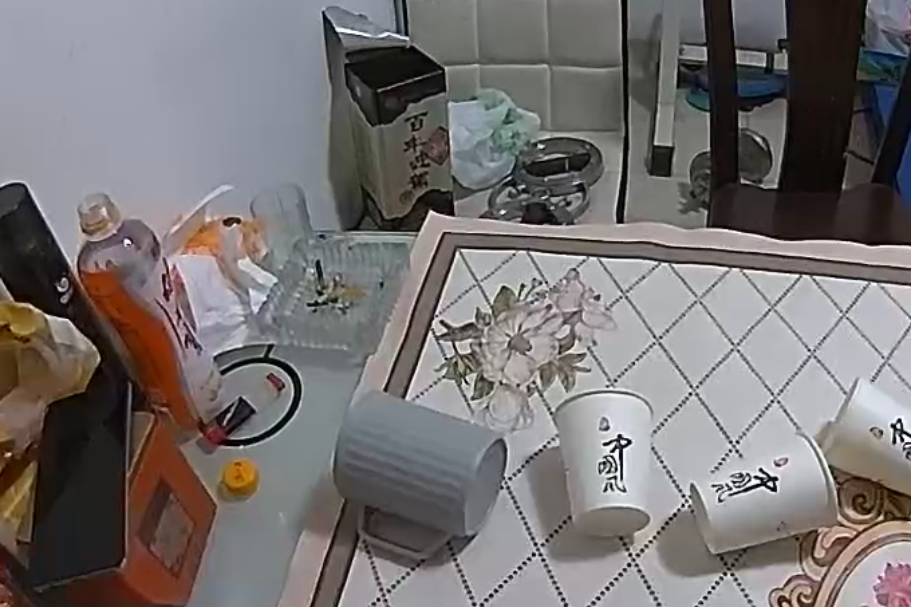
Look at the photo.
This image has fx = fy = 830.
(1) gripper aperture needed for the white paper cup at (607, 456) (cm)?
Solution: Roughly 6.1 cm.
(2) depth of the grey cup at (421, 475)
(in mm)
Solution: About 543 mm.
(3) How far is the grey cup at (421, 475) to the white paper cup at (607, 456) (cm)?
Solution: Approximately 12.7 cm.
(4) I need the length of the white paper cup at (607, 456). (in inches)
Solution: Looks like 4.0 in.
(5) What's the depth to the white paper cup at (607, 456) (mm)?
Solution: Roughly 558 mm.
